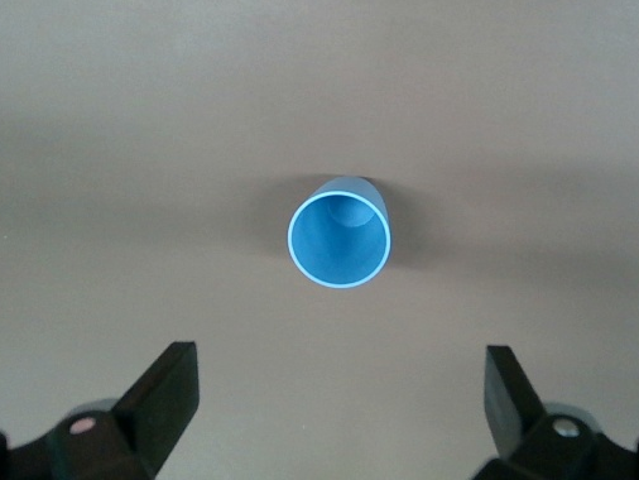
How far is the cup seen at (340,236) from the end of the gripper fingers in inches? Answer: 11.7 inches
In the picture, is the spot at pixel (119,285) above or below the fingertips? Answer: above
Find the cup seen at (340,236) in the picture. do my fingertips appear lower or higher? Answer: lower
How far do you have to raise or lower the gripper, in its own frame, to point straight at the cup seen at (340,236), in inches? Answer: 1.1 inches down
